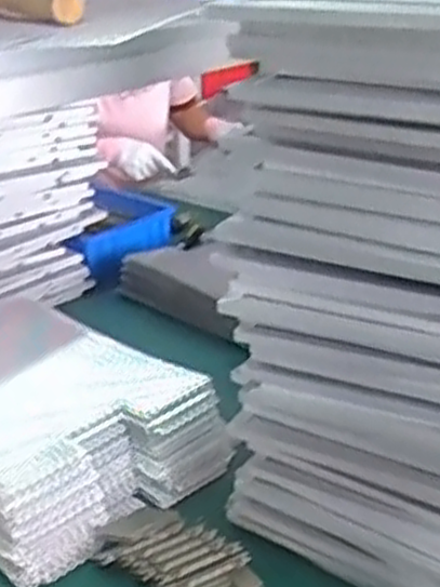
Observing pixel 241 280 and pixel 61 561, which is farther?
pixel 61 561

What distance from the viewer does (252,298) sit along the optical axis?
2.063 ft

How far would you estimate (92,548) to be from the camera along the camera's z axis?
78.3 cm

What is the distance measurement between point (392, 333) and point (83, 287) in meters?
0.799

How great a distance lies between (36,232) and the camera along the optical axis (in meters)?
1.223

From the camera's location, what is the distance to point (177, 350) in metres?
1.271

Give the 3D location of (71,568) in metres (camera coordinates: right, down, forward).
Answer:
(-0.133, 0.247, 0.769)

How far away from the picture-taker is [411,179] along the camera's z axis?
54.1 centimetres

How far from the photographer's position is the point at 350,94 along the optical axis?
0.546m

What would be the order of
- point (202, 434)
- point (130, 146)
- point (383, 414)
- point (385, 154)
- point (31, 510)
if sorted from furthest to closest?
point (130, 146) → point (202, 434) → point (31, 510) → point (383, 414) → point (385, 154)

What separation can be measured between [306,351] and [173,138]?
5.004 feet

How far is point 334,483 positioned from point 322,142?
0.318 meters

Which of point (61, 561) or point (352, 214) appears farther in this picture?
point (61, 561)

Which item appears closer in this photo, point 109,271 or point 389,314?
point 389,314

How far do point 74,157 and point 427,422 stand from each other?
75.5 cm

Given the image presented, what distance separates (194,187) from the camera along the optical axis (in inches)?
70.70

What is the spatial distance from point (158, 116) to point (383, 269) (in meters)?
1.515

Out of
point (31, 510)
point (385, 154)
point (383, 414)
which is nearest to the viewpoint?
point (385, 154)

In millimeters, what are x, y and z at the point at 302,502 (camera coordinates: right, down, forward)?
(73, 185, 751)

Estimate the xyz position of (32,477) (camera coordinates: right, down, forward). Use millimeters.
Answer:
(-163, 160, 748)

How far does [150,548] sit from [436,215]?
40.5 cm

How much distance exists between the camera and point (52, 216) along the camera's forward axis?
1228 mm

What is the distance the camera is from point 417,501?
0.682 m
